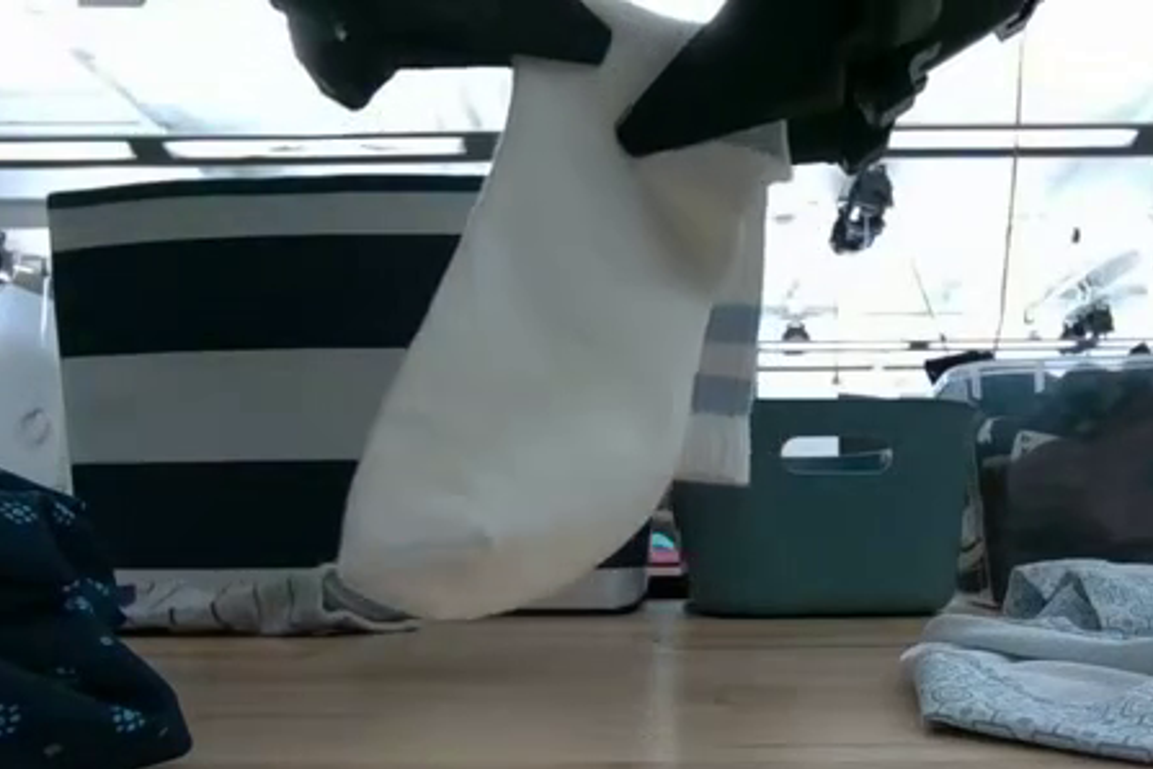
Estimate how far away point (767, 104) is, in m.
0.266
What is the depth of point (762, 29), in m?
0.269
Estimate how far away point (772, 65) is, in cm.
26.7
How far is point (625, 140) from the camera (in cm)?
28.9
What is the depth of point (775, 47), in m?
0.269
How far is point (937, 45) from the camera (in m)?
0.272
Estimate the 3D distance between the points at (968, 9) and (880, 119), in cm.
7.6
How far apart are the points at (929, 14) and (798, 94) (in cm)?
5.4
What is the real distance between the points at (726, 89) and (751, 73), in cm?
0.9
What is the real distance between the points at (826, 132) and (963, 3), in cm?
6.7
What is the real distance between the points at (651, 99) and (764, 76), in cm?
4.0
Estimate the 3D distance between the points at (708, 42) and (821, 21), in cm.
4.1
